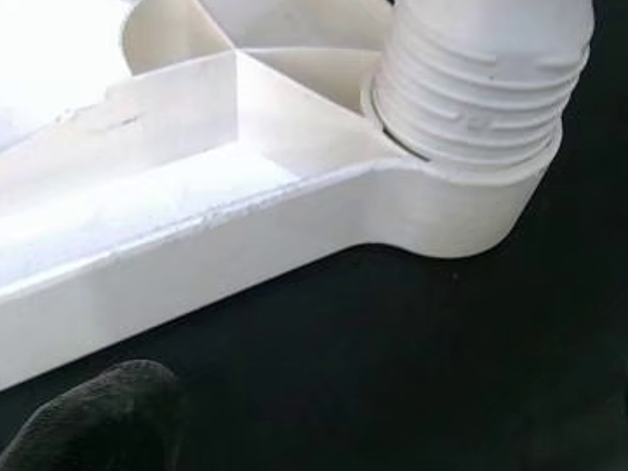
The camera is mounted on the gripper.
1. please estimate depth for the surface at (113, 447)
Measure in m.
0.07 metres.
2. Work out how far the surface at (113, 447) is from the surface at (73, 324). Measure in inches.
4 inches.
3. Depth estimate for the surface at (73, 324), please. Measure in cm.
18 centimetres.
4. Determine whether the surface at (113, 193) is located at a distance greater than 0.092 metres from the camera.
Yes.
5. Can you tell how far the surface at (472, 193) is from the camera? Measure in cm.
20 centimetres.
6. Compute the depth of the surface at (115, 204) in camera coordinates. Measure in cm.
22 centimetres.
